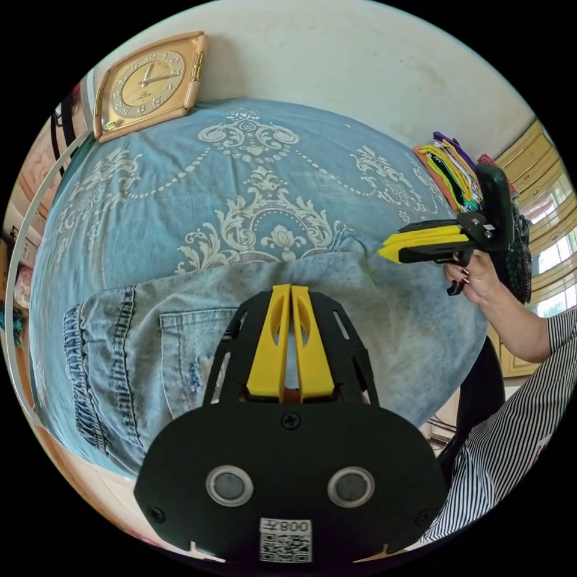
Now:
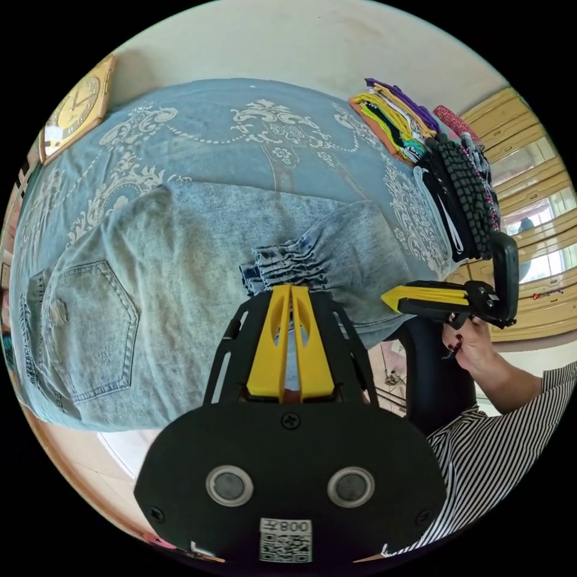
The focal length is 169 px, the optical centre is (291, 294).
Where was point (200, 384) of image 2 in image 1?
hidden
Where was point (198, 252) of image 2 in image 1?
[387, 313]
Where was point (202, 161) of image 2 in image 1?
[357, 213]
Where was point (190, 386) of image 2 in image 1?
hidden
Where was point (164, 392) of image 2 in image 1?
hidden
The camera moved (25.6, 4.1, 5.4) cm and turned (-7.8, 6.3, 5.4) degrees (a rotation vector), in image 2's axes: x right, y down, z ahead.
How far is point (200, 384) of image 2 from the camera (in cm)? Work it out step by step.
Same point in image 1: hidden, so can't triangulate
Depth ≈ 17.8 cm
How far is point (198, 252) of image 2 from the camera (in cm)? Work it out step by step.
Same point in image 1: (387, 313)
Lens distortion: too large to triangulate
Depth ≈ 20.7 cm
